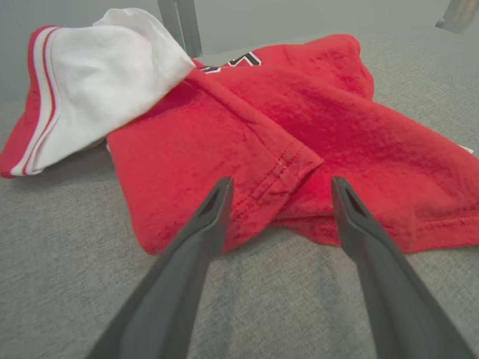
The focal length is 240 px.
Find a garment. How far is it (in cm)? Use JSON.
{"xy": [271, 120], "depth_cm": 12.7}
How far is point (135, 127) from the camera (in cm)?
13.7
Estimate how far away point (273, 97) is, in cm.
14.1
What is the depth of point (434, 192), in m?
0.14
